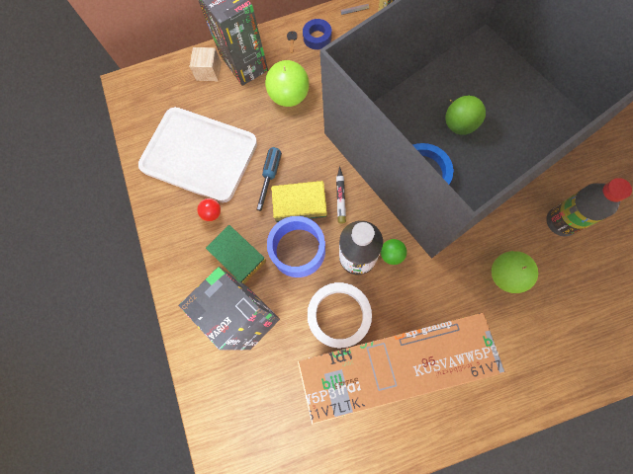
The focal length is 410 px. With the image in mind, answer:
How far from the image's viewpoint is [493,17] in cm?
78.0

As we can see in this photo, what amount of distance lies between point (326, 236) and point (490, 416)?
37.7 centimetres

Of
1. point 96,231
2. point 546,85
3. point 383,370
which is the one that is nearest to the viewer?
point 383,370

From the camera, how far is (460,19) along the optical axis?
0.720 metres

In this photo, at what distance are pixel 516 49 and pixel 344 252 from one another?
1.794ft

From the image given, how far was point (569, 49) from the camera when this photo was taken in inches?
27.14

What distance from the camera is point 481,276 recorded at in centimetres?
67.4

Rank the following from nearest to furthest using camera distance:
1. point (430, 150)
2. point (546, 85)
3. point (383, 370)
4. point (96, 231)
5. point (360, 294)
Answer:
point (383, 370) → point (360, 294) → point (430, 150) → point (546, 85) → point (96, 231)

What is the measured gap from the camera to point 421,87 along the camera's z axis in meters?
0.772

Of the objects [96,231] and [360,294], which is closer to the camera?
[360,294]

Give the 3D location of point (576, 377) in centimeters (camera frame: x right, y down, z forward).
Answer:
(39.9, 21.7, 62.6)

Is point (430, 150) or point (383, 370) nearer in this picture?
point (383, 370)

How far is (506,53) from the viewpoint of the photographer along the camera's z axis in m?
0.783

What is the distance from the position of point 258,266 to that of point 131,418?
2.796 ft

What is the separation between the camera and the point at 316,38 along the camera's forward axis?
0.795 meters

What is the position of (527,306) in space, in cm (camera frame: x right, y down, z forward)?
(34.1, 11.3, 65.8)

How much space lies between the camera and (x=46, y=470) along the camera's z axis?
1182mm

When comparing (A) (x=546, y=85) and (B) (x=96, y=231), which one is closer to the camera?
(A) (x=546, y=85)

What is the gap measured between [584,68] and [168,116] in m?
0.739

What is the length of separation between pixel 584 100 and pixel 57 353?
1522 millimetres

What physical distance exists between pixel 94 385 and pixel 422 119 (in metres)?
1.203

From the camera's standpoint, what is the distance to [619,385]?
620 mm

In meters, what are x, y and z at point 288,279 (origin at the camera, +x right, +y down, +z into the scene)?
(-0.048, 0.073, 0.688)
